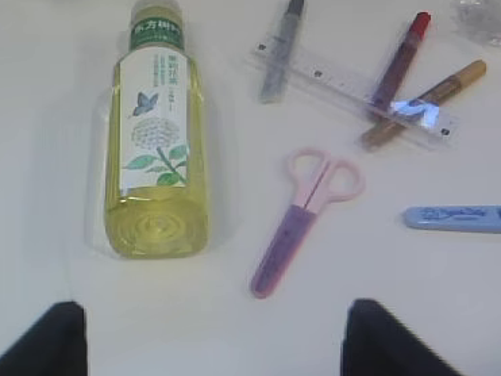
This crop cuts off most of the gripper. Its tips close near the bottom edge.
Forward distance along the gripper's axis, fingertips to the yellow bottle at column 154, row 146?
10.4 in
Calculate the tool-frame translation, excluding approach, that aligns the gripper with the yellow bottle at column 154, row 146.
left by 1.2 in, down by 1.9 in
